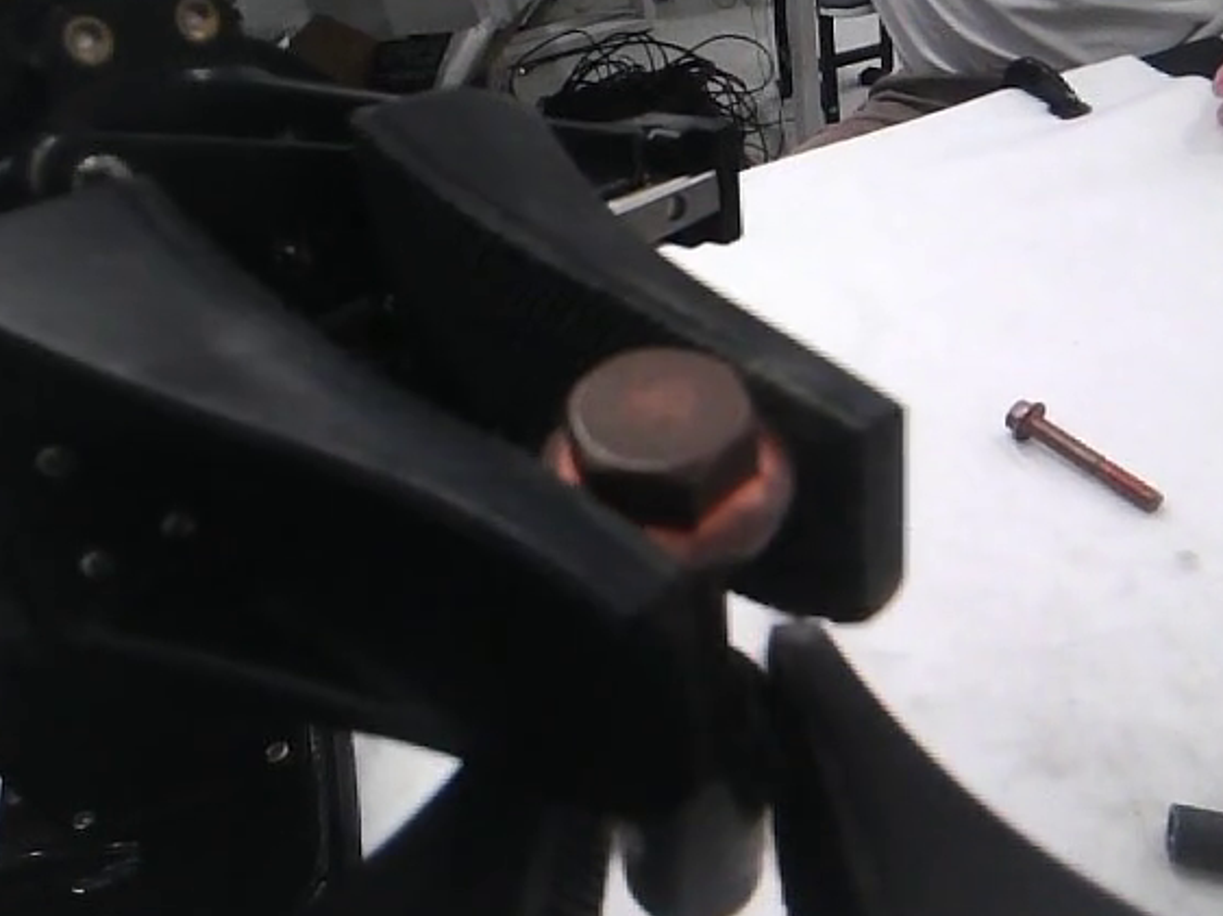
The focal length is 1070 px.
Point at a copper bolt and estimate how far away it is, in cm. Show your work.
Location: (1026, 421)
Opposite edges: (1011, 411), (1161, 495)
Apparent size = √((1161 - 1011)² + (495 - 411)²) = 172 px
Real size ≈ 7.1 cm
Depth = focal length × real size / apparent size = 1070 × 7.1 / 172 = 44.2 cm
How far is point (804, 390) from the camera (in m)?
0.094
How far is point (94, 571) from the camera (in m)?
0.104
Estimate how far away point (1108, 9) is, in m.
0.810
